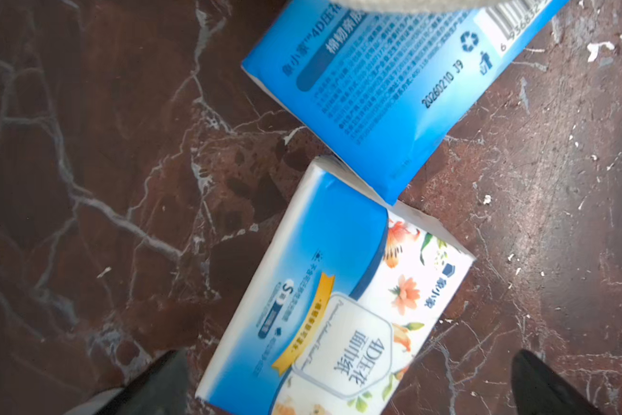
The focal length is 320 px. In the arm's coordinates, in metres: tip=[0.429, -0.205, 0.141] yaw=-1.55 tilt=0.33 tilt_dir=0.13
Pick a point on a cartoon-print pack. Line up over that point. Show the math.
Cartoon-print pack: pixel (333, 335)
Going straight down, the gripper lands at: (358, 283)
Error right in the image: about -0.012 m
Error up in the image: about -0.026 m
Image right, in the arm's axes = (cos(yaw), sin(yaw)) = (cos(-1.55), sin(-1.55)) = (0.021, -1.000)
Image up, in the arm's axes = (-sin(yaw), cos(yaw)) = (1.000, 0.021)
Move = error right * image right + error up * image up = -0.012 * (0.021, -1.000) + (-0.026) * (1.000, 0.021) = (-0.026, 0.011) m
Target = tip + move = (0.429, -0.205) + (-0.026, 0.011) = (0.403, -0.194) m
Distance to move = sqrt((-0.026)^2 + 0.011^2) = 0.028 m
Already lined up (within 0.02 m)? 0.028 >= 0.02, so no
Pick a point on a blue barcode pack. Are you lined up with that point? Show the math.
Blue barcode pack: pixel (394, 73)
Going straight down, the gripper lands at: (358, 283)
Error right in the image: about 0.015 m
Error up in the image: about 0.089 m
Image right, in the arm's axes = (cos(yaw), sin(yaw)) = (cos(-1.55), sin(-1.55)) = (0.021, -1.000)
Image up, in the arm's axes = (-sin(yaw), cos(yaw)) = (1.000, 0.021)
Move = error right * image right + error up * image up = 0.015 * (0.021, -1.000) + 0.089 * (1.000, 0.021) = (0.089, -0.013) m
Target = tip + move = (0.429, -0.205) + (0.089, -0.013) = (0.518, -0.218) m
Distance to move = sqrt(0.089^2 + (-0.013)^2) = 0.090 m
Lined up (within 0.02 m)? 0.090 >= 0.02, so no
